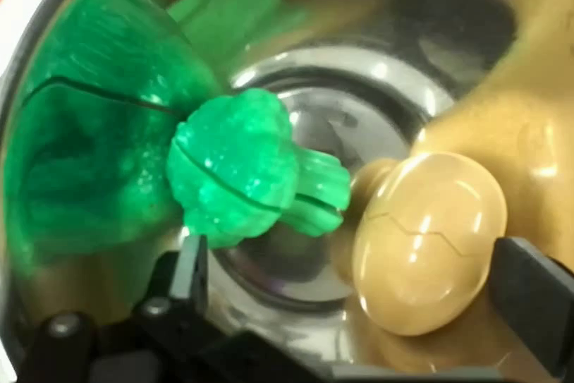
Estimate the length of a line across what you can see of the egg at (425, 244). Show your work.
Real size ≈ 6.2 cm
Edges: (391, 333), (460, 155)
Size in pixels = √((460 - 391)² + (333 - 155)²) = 191 px
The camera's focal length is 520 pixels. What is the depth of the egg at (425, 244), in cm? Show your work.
Distance = focal length × real size / size in pixels = 520 × 6.2 / 191 = 16.9 cm
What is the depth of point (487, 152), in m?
0.177
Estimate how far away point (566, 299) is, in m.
0.126
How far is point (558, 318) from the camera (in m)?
0.128
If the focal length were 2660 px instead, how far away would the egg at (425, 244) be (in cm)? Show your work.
Distance = focal length × real size / size in pixels = 2660 × 6.2 / 191 = 86.3 cm
